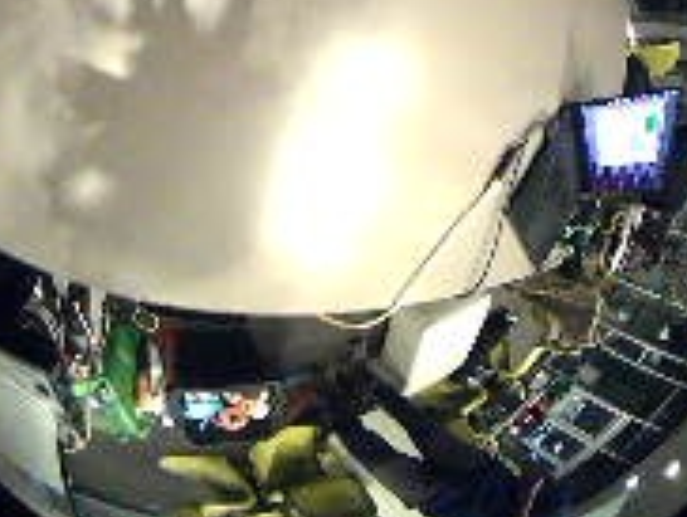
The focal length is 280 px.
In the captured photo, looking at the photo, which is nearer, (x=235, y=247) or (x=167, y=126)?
(x=167, y=126)

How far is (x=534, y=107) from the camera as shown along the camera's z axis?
0.358m

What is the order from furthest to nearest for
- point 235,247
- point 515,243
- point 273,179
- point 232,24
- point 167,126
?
point 515,243, point 235,247, point 273,179, point 167,126, point 232,24

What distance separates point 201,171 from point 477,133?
1.051 feet

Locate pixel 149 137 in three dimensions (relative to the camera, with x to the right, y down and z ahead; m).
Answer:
(-0.143, -0.071, 0.170)

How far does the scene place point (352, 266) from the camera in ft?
1.099

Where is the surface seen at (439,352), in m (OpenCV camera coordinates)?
(0.475, 0.521, 1.531)

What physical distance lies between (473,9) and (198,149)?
1.067ft

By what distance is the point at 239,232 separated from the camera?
9.76 inches

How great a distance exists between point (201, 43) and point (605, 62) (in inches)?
36.87

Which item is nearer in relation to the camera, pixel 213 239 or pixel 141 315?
pixel 213 239

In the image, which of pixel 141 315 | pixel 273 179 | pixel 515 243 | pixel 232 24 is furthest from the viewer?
pixel 141 315

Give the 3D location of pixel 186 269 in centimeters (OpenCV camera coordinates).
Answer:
(-13.6, 2.0, 24.8)

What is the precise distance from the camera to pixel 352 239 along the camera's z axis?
31.2 cm

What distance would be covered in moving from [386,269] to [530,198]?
0.303 metres

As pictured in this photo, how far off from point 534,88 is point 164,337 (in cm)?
140.7

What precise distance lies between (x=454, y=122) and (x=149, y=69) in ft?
1.022

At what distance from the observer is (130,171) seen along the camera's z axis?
179mm

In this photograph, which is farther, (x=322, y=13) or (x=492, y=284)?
(x=492, y=284)

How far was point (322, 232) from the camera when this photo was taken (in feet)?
0.943

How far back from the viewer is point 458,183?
349 mm

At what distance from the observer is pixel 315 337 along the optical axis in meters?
1.495

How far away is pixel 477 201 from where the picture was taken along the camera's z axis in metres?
0.386
